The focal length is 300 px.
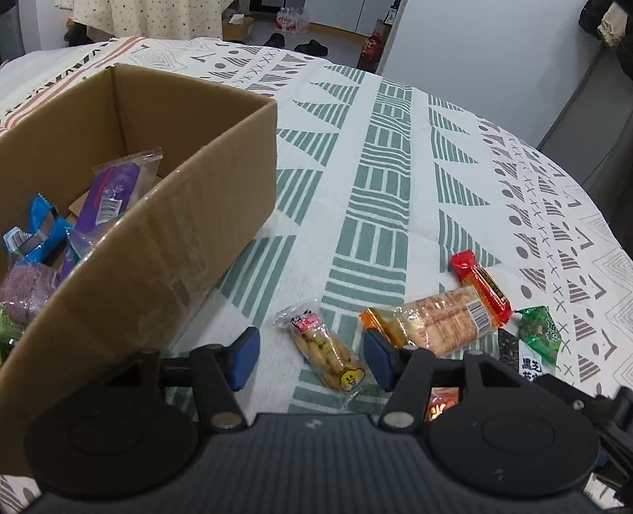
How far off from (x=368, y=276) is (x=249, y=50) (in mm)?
460

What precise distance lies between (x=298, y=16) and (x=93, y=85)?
244.9 cm

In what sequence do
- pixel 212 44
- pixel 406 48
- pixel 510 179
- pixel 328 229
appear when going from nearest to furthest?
pixel 328 229 < pixel 510 179 < pixel 212 44 < pixel 406 48

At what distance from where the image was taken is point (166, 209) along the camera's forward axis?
9.0 centimetres

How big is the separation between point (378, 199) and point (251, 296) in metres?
0.14

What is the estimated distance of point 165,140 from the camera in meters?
0.18

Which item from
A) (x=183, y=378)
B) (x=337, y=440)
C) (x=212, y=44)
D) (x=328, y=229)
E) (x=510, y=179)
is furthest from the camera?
(x=212, y=44)

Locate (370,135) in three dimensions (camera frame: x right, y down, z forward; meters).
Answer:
(0.068, -0.150, 0.316)

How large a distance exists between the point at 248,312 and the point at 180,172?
10.1 cm

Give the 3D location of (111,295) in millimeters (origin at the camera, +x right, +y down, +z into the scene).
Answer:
(-64, 10, 78)

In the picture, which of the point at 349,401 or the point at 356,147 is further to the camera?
the point at 356,147

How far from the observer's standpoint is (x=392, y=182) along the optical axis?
270mm

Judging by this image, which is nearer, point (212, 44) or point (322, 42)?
point (212, 44)

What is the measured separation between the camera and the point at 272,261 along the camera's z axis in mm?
194

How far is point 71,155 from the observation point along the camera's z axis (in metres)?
0.15

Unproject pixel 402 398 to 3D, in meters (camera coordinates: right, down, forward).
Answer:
(0.023, 0.035, 0.068)

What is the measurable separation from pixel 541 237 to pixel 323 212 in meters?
0.28

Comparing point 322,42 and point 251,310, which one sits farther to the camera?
point 322,42

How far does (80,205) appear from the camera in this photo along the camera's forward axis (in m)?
0.17

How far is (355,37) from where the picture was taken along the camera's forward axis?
6.329 ft

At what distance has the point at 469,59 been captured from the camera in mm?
964

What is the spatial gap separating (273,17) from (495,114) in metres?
2.31

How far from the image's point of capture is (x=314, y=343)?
152 millimetres
